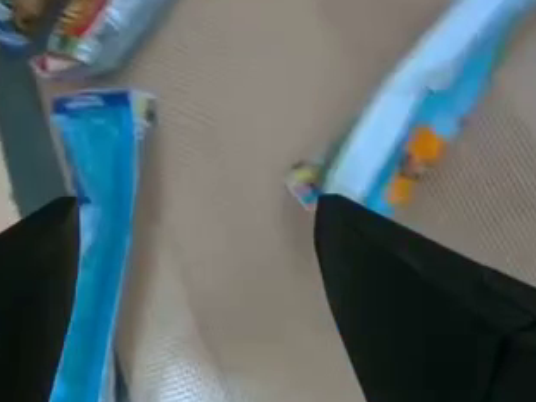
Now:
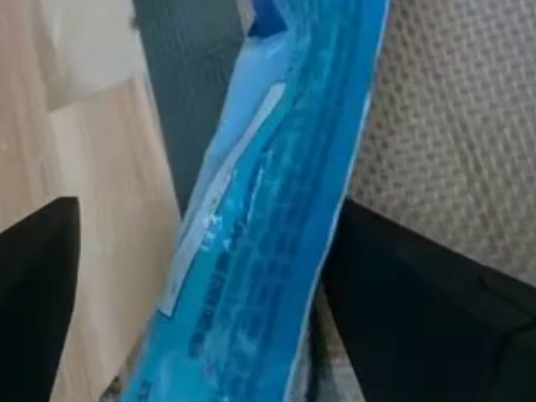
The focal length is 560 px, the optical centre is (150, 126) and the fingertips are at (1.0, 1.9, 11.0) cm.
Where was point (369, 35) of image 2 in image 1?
[126, 206]
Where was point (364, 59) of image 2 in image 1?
[125, 218]
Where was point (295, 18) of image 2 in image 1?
[94, 198]
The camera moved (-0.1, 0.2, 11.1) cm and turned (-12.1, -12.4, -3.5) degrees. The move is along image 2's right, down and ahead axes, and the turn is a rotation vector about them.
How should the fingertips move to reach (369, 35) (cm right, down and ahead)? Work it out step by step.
In image 1: (126, 206)
Lens distortion: small
With the camera's turn undone = (126, 206) rotated by (12.1, 12.4, 3.5) degrees = (247, 89)
Disparity in x = 247 − 369 = -122 px
Pixels from centre = 247 − 150 = 97 px
Depth = (focal length × move right − pixels from centre × move ahead) / disparity = (560 × (-0.1) − 97 × 11.1) / (-122) = (-56 − 1076.7) / (-122) = -1132.7 / (-122) = 9.3 cm
Right of the camera = (x − centre x) × depth / focal length = (369 − 150) × 9.3 / 560 = 3.6 cm
Down from the camera = (y − centre y) × depth / focal length = (35 − 126) × 9.3 / 560 = -1.5 cm
Offset = (right, down, depth) − fingertips = (3.6, -1.5, 9.3) − (1.0, 1.9, 11.0) = (2.6, -3.4, -1.7) cm
Is that point where the fingertips would close? no
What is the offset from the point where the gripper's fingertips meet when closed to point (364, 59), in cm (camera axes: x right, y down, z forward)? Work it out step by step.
In image 1: (125, 218)
Lens distortion: small
With the camera's turn undone = (125, 218) rotated by (12.1, 12.4, 3.5) degrees = (245, 101)
Disparity in x = 245 − 364 = -119 px
Pixels from centre = 245 − 150 = 95 px
Depth = (focal length × move right − pixels from centre × move ahead) / disparity = (560 × (-0.1) − 95 × 11.1) / (-119) = (-56 − 1054.5) / (-119) = -1110.5 / (-119) = 9.3 cm
Right of the camera = (x − centre x) × depth / focal length = (364 − 150) × 9.3 / 560 = 3.6 cm
Down from the camera = (y − centre y) × depth / focal length = (59 − 126) × 9.3 / 560 = -1.1 cm
Offset = (right, down, depth) − fingertips = (3.6, -1.1, 9.3) − (1.0, 1.9, 11.0) = (2.6, -3.0, -1.7) cm
Is that point where the fingertips would close? no
